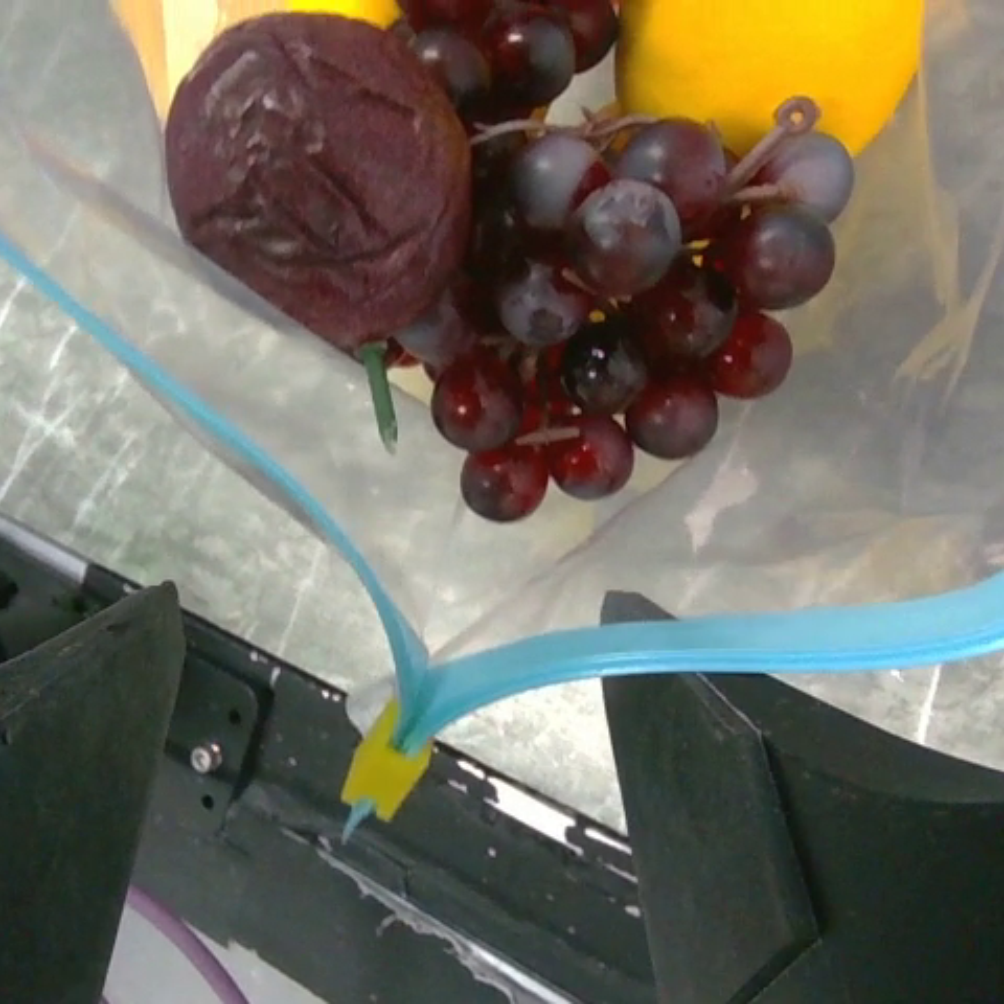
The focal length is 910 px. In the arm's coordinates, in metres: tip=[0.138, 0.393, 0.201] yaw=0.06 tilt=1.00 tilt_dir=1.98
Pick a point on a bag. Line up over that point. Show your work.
Bag: pixel (998, 448)
Going straight down, the gripper lands at: (666, 571)
Offset right in the image ≈ 0.100 m
Offset up in the image ≈ 0.039 m
Image right, in the arm's axes = (cos(yaw), sin(yaw)) = (cos(0.06), sin(0.06)) = (0.998, 0.060)
Image up, in the arm's axes = (-sin(yaw), cos(yaw)) = (-0.060, 0.998)
Move = offset right × image right + offset up × image up = 0.100 × (0.998, 0.060) + 0.039 × (-0.060, 0.998) = (0.097, 0.045) m
Goal = tip + move = (0.138, 0.393) + (0.097, 0.045) = (0.235, 0.438) m
Distance to move = √(0.097² + 0.045²) = 0.107 m
Lined up before the move (within 0.02 m)? 0.107 ≥ 0.02, so no
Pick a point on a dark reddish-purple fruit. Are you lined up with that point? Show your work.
Dark reddish-purple fruit: pixel (590, 459)
Going straight down, the gripper lands at: (666, 571)
Offset right in the image ≈ 0.016 m, ignoring height (the point only appears left of the landing spot because of the viewpoint)
Offset up in the image ≈ 0.028 m
Image right, in the arm's axes = (cos(yaw), sin(yaw)) = (cos(0.06), sin(0.06)) = (0.998, 0.060)
Image up, in the arm's axes = (-sin(yaw), cos(yaw)) = (-0.060, 0.998)
Move = offset right × image right + offset up × image up = 0.016 × (0.998, 0.060) + 0.028 × (-0.060, 0.998) = (0.014, 0.029) m
Goal = tip + move = (0.138, 0.393) + (0.014, 0.029) = (0.152, 0.422) m
Distance to move = √(0.014² + 0.029²) = 0.032 m
Lined up (within 0.02 m)? 0.032 ≥ 0.02, so no
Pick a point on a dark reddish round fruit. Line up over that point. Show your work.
Dark reddish round fruit: pixel (751, 364)
Going straight down, the gripper lands at: (666, 571)
Offset right in the image ≈ 0.047 m
Offset up in the image ≈ 0.047 m
Image right, in the arm's axes = (cos(yaw), sin(yaw)) = (cos(0.06), sin(0.06)) = (0.998, 0.060)
Image up, in the arm's axes = (-sin(yaw), cos(yaw)) = (-0.060, 0.998)
Move = offset right × image right + offset up × image up = 0.047 × (0.998, 0.060) + 0.047 × (-0.060, 0.998) = (0.044, 0.050) m
Goal = tip + move = (0.138, 0.393) + (0.044, 0.050) = (0.182, 0.443) m
Distance to move = √(0.044² + 0.050²) = 0.067 m
Lined up before the move (within 0.02 m)? 0.067 ≥ 0.02, so no
